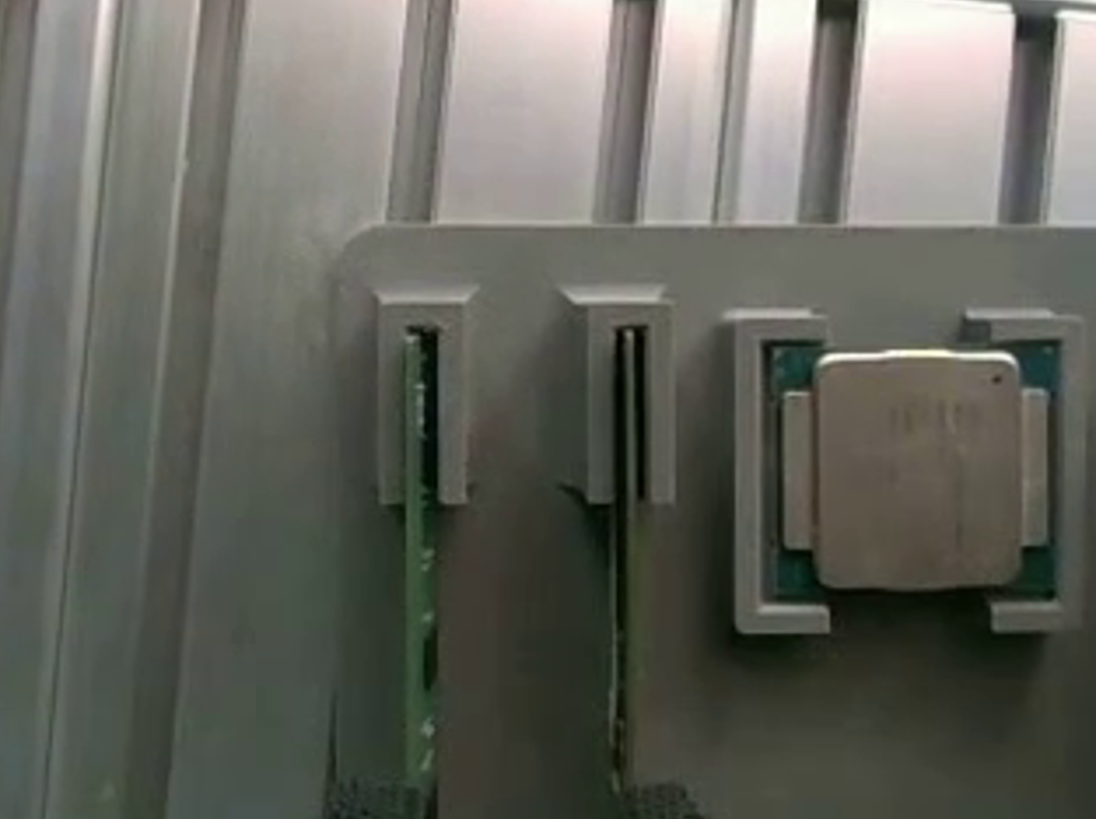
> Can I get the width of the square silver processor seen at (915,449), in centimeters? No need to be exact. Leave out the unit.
4
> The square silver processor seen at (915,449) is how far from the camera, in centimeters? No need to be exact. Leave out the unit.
25
